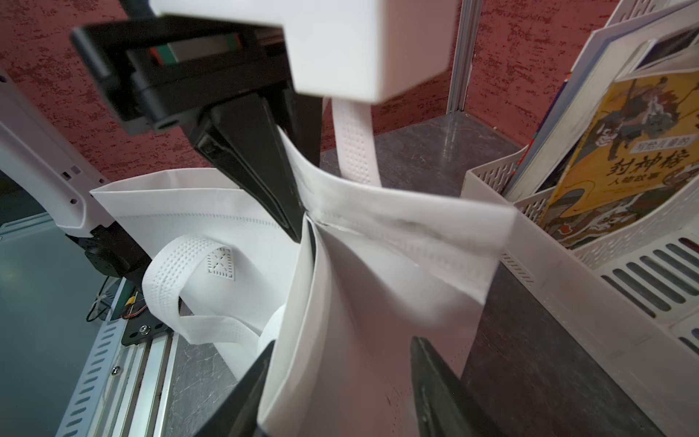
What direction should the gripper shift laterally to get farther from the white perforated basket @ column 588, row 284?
left
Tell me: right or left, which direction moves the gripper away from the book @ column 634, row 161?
left
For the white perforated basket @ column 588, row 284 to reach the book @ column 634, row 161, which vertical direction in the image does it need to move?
up
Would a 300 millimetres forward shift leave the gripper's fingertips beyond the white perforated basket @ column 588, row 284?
yep
